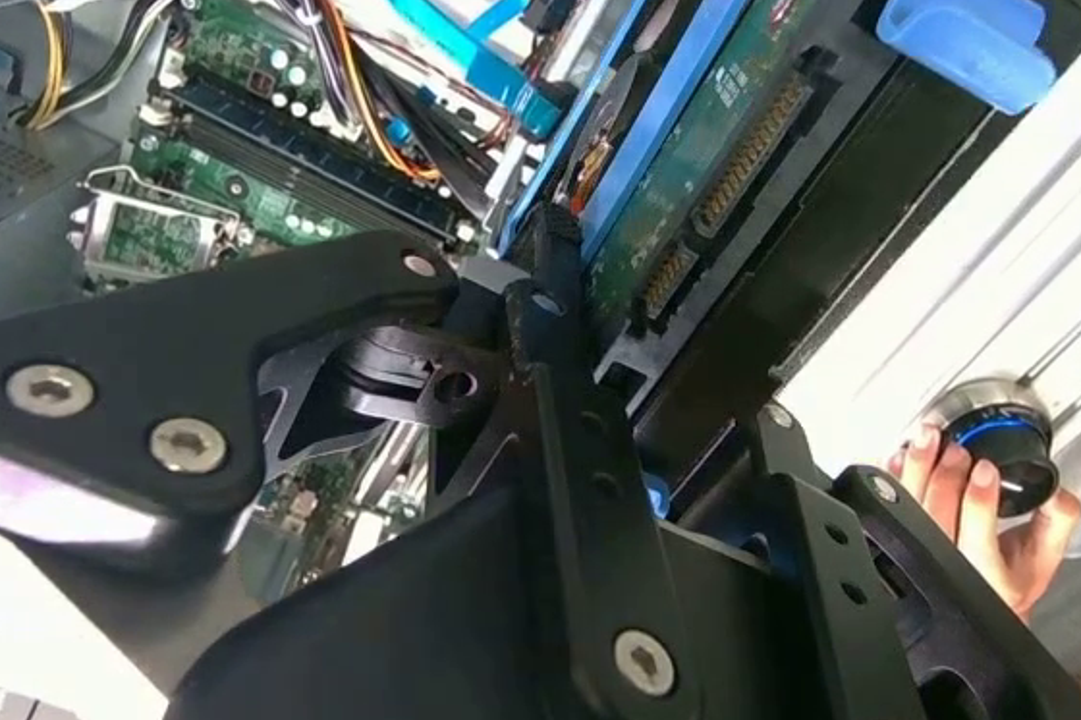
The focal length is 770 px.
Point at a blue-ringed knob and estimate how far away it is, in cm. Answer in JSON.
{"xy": [995, 435], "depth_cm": 41.9}
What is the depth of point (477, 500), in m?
0.081
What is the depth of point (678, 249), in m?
0.113
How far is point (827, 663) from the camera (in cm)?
7.2
